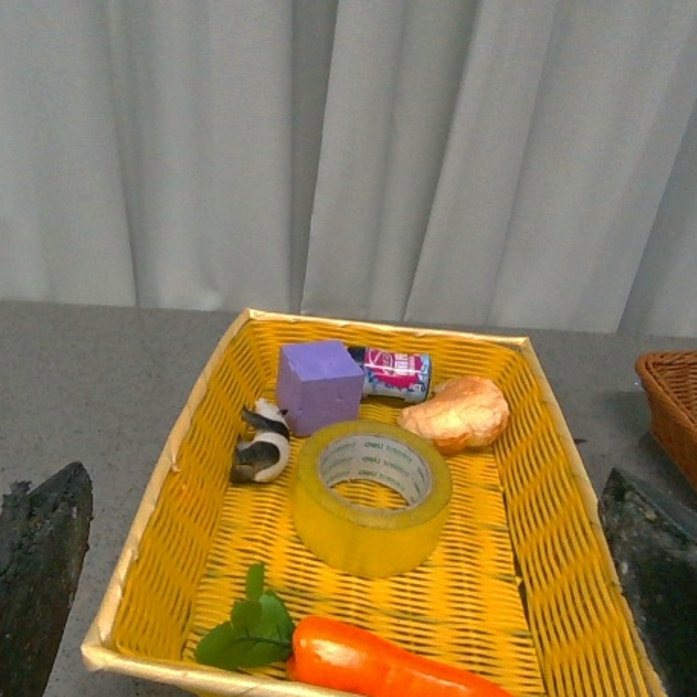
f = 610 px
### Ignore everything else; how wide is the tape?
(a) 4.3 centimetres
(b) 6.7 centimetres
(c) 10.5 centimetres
(c) 10.5 centimetres

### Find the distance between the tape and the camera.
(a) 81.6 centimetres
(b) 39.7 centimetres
(b) 39.7 centimetres

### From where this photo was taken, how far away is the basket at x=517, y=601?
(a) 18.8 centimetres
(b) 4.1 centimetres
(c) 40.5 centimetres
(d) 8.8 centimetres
(c) 40.5 centimetres

